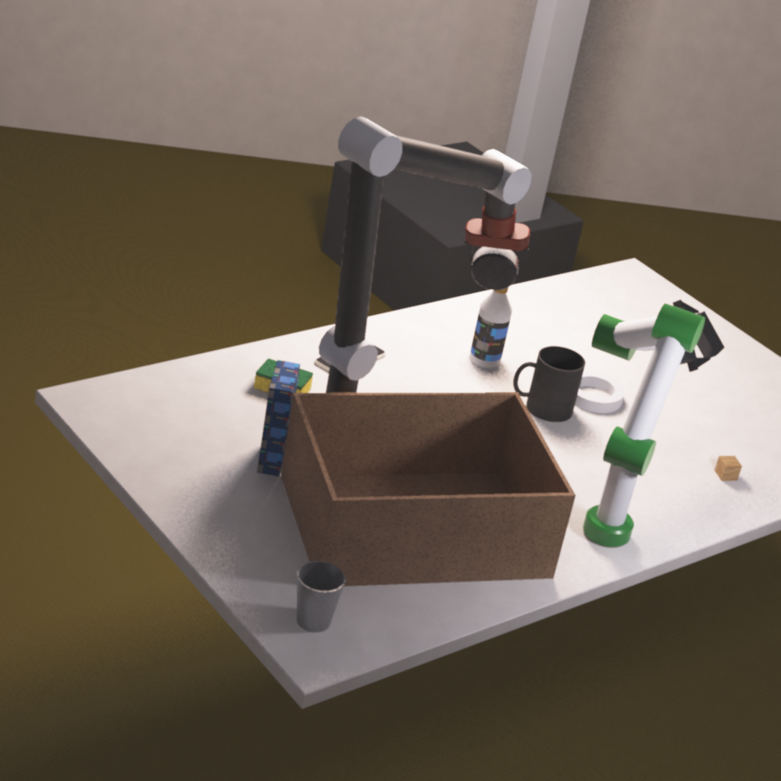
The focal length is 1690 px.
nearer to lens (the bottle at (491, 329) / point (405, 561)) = Point (405, 561).
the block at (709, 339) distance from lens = 309 cm.
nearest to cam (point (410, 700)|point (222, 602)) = Point (222, 602).
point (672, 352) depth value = 279 cm.
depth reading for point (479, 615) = 266 cm.
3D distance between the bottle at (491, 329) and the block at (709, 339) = 43 cm.
